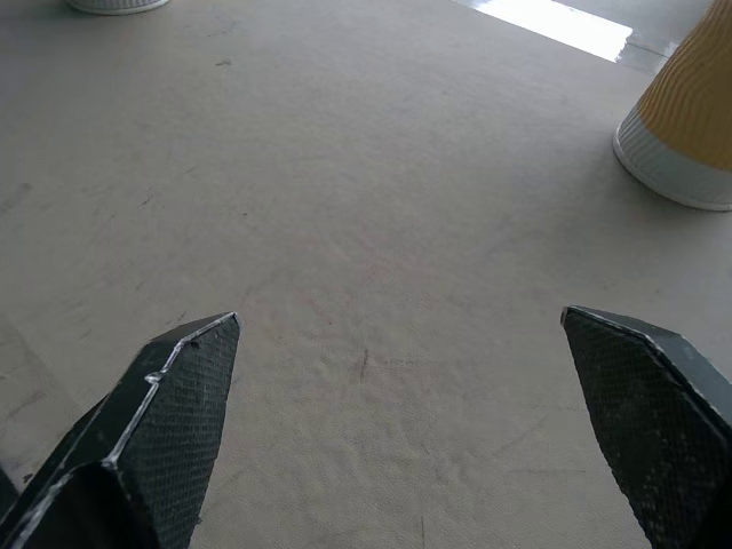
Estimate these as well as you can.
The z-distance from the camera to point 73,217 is 0.18 m.
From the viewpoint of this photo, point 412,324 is 0.16 m away.
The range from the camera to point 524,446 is 0.13 m.
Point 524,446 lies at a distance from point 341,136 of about 0.16 m.
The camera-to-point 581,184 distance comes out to 0.21 m.
